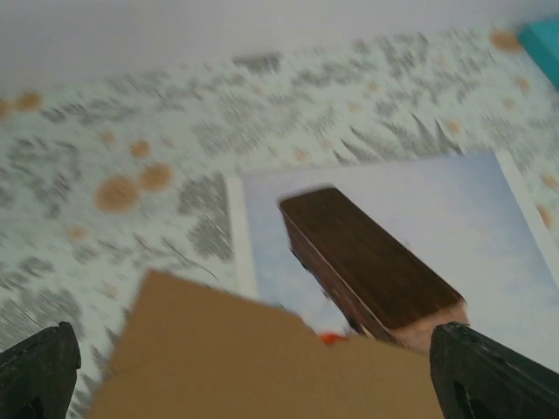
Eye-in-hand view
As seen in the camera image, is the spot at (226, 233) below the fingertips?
No
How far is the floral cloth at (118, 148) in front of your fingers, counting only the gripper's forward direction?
11.9 inches
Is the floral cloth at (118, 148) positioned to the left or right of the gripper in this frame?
Left
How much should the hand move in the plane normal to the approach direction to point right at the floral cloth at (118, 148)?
Left by 5.3 inches / down by 1.4 inches
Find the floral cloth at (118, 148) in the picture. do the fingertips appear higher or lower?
Lower
